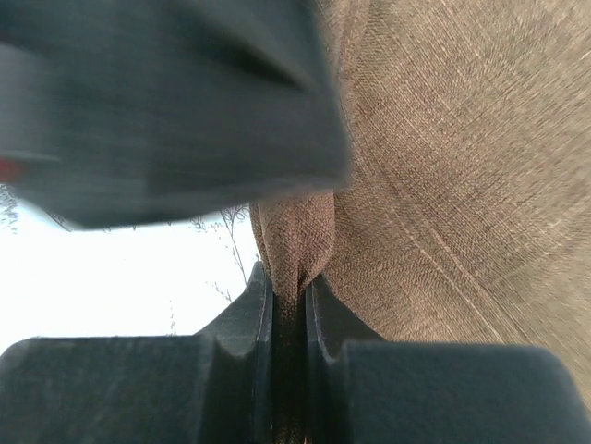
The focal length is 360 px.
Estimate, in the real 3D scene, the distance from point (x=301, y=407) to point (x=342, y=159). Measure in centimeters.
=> 6.7 cm
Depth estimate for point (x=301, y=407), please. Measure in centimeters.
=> 9.8 cm
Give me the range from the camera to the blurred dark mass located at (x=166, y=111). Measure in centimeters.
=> 5.4 cm
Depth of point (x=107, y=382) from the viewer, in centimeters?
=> 3.1 cm
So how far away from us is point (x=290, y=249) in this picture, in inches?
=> 4.1 in
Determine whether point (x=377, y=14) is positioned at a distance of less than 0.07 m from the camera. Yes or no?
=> no
